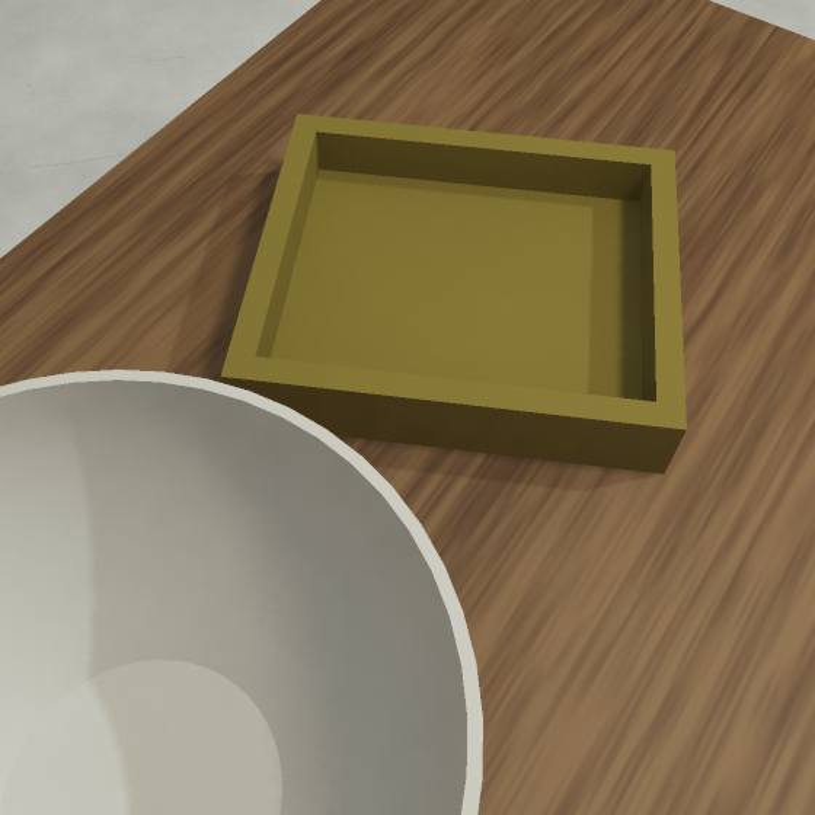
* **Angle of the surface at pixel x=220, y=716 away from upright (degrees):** 90
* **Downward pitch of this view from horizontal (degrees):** 57
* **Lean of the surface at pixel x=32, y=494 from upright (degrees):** 25
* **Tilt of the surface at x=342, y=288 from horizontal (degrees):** 0
